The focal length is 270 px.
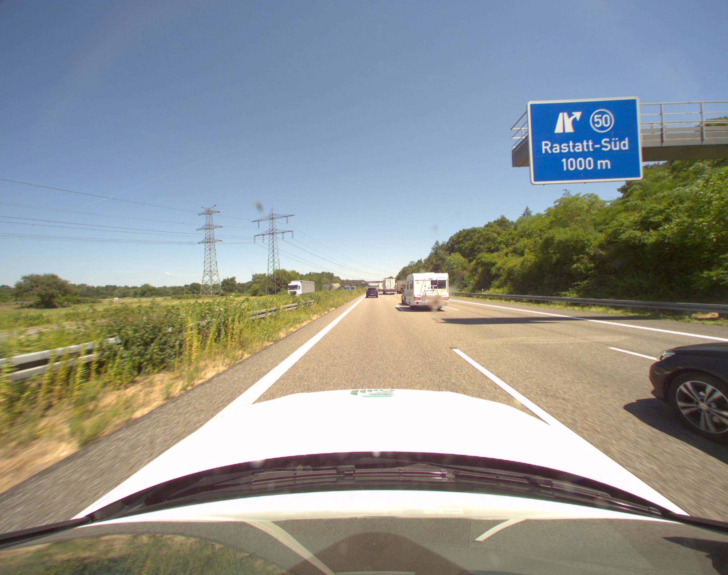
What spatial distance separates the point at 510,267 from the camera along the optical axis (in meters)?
35.7

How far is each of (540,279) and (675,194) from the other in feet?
43.0

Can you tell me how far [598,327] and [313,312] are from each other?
43.1 feet

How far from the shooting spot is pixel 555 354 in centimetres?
598

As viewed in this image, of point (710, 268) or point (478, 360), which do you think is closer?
point (478, 360)

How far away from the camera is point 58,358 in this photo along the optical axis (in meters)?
3.84

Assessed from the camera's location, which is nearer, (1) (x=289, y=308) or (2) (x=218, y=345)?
(2) (x=218, y=345)

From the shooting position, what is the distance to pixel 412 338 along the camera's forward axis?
322 inches

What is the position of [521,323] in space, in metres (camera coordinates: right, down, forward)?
(6.23, 1.51, 11.18)

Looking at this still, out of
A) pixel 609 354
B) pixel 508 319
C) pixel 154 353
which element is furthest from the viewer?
pixel 508 319

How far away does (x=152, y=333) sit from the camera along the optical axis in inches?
202

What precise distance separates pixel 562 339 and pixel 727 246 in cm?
1295

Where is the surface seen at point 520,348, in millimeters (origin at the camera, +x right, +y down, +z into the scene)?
(3691, 1508, 6638)

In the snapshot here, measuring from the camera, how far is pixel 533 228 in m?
46.2

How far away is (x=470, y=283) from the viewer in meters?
49.7

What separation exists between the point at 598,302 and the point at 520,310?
4.10m

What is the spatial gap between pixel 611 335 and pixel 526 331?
2.25 meters

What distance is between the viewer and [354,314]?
16187 millimetres

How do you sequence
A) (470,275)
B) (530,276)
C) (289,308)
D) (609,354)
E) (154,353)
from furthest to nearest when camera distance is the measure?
(470,275), (530,276), (289,308), (609,354), (154,353)

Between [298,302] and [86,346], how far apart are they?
11.6m

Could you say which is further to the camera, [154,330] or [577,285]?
[577,285]

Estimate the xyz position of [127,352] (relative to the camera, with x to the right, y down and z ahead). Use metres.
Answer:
(-4.03, 1.11, 4.55)

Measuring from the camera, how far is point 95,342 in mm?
4122
